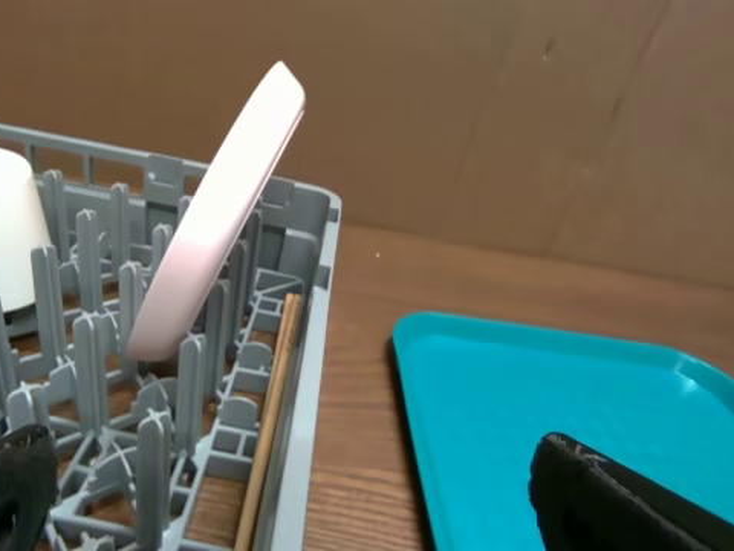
> The wooden stick: lateral and vertical shift needed to align the TCP? A rough figure will do. Write numbers in words.
left one inch and down five inches
> Approach-axis distance from fingertips to the wooden stick, please. A rough figure will do. Write numbers in words.
three inches
